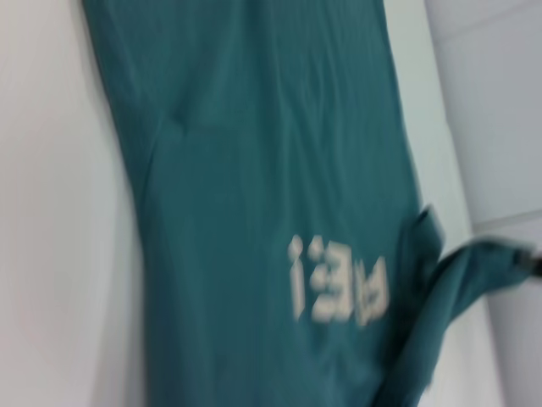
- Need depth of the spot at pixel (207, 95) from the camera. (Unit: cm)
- Roughly 30.4 cm from the viewpoint.
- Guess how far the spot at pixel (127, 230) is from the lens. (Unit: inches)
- Somewhere near 9.5 in.
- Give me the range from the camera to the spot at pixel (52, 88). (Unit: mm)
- Roughly 221 mm.
